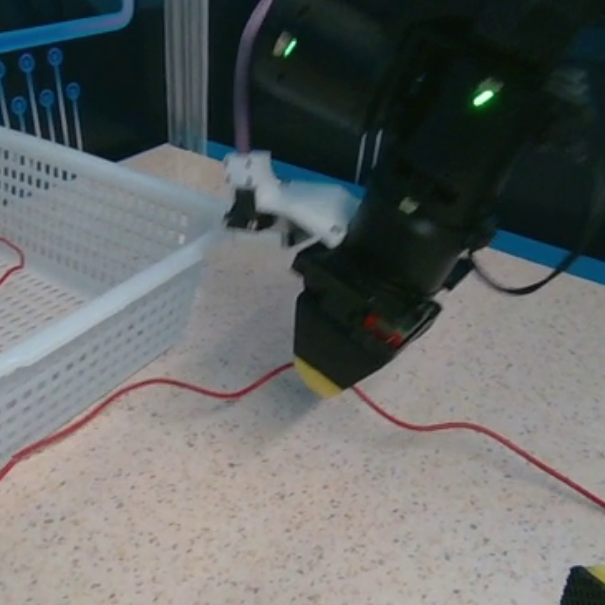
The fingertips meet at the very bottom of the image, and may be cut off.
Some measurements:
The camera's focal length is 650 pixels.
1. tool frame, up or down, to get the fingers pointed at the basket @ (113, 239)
The gripper should go down.
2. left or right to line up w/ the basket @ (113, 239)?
Going by the photo, left.
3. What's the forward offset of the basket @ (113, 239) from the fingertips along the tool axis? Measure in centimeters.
42.1 centimeters forward.
